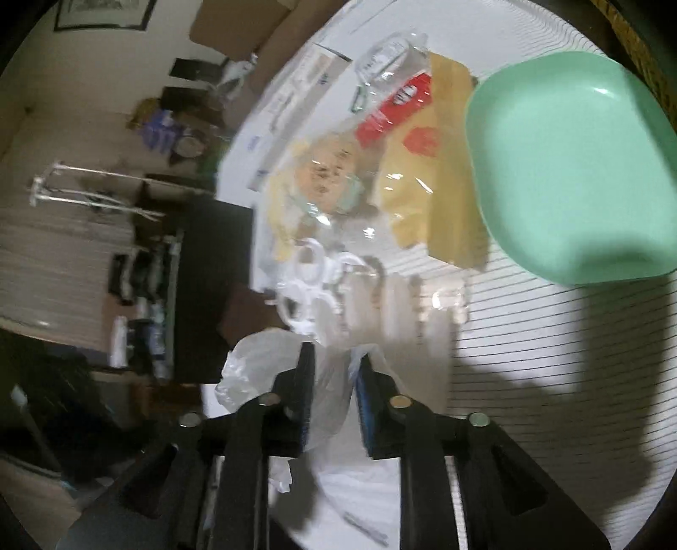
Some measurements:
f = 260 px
Operator: From the camera's point of view, how much farther is the point at <340, 452> than the tabletop located at <529, 322>?
Robot: Roughly 9 cm.
Operator: which one closer to camera, the point at <485, 235> or the point at <414, 292>?
Robot: The point at <485, 235>.
Operator: Estimate the real-world distance between the tabletop located at <529, 322> and the point at <485, 235>.
Robot: Roughly 5 cm.
Operator: Estimate depth: the point at <379, 263>.
Robot: Roughly 17 cm.
Operator: From where the camera stands, is the point at <365, 480> or the point at <221, 348> closer?
Robot: The point at <365, 480>.
Operator: What distance is there between the point at <340, 452> and the point at <414, 292>?
Robot: Roughly 14 cm.
